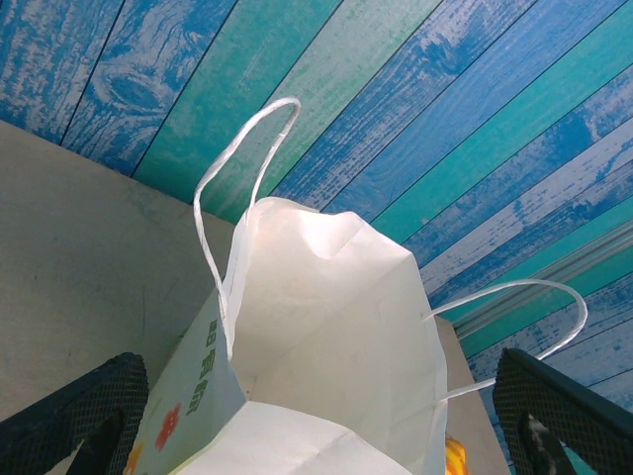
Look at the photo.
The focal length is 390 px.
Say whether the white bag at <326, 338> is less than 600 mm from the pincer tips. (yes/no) yes
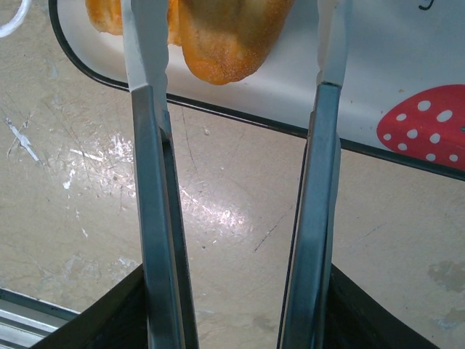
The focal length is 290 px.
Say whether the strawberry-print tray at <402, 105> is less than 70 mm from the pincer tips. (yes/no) no
